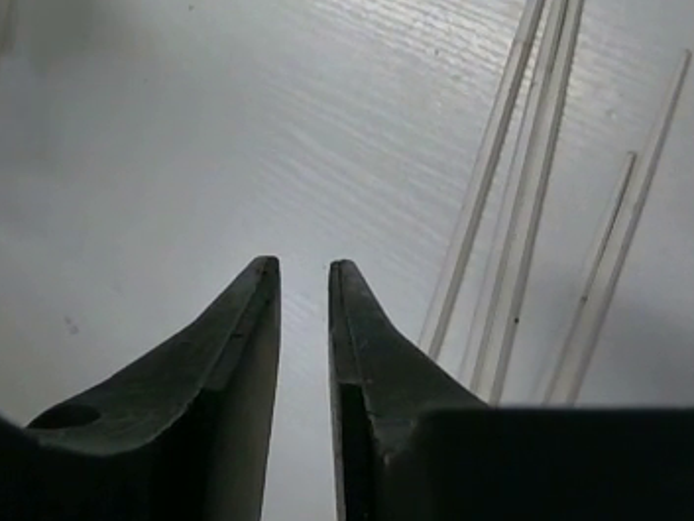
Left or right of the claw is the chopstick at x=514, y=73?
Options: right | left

right

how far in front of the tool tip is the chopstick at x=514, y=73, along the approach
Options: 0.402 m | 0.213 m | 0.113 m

0.113 m

